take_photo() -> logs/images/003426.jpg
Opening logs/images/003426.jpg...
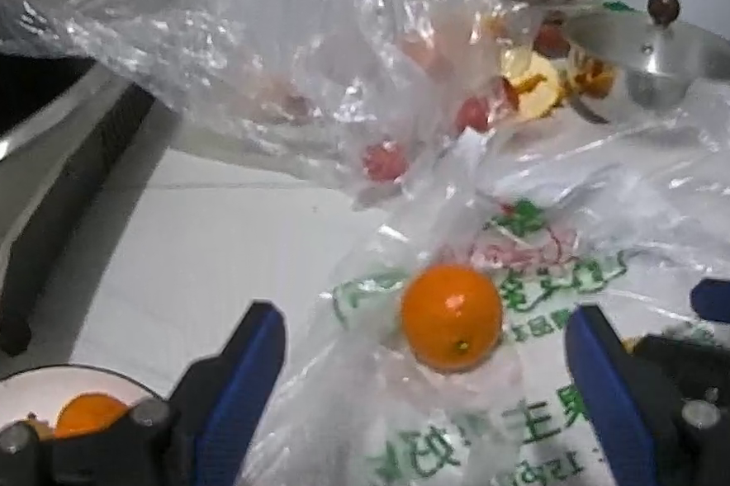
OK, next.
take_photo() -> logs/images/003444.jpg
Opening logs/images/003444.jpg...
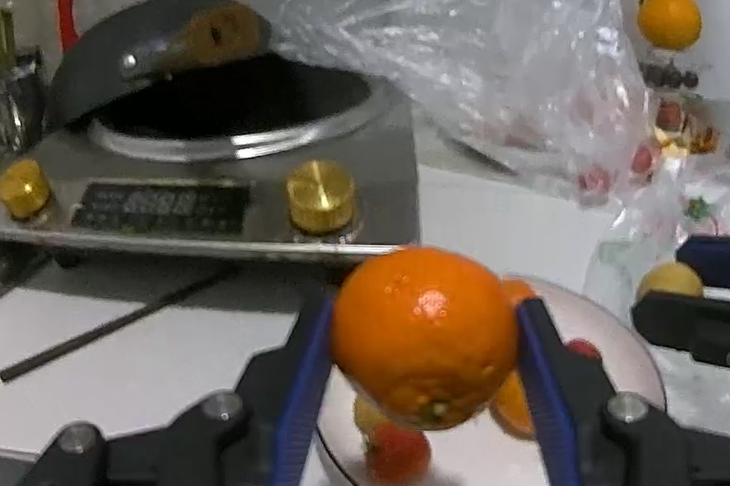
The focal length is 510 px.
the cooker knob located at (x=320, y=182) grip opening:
38 millimeters
